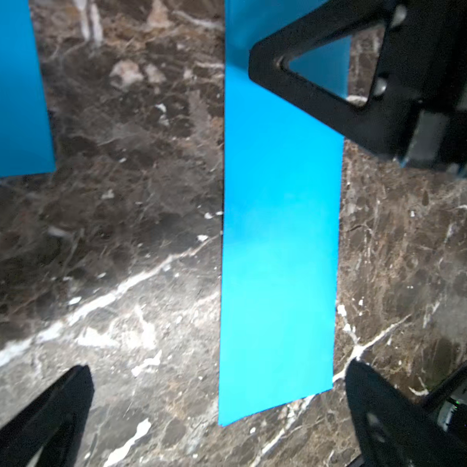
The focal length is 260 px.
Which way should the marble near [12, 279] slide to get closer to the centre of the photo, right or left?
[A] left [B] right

[B] right

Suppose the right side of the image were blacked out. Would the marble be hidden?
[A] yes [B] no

[B] no

